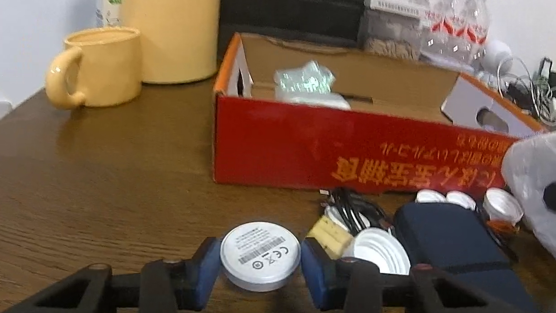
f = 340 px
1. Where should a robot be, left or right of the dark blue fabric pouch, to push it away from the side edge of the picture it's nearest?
Right
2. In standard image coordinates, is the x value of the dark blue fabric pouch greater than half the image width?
Yes
